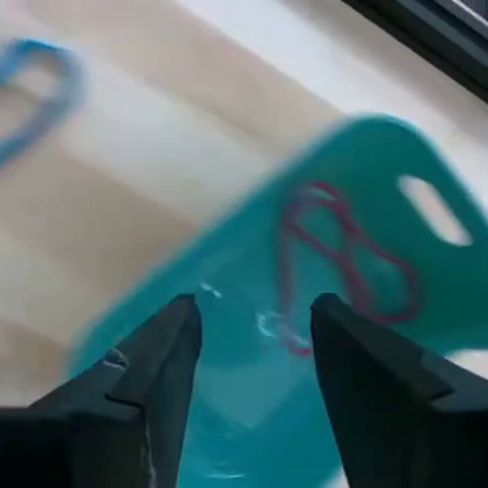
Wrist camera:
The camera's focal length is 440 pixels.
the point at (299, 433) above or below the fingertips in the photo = below
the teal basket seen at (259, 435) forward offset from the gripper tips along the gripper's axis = 5.6 centimeters
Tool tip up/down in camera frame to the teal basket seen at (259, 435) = down
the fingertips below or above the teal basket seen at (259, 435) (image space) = above
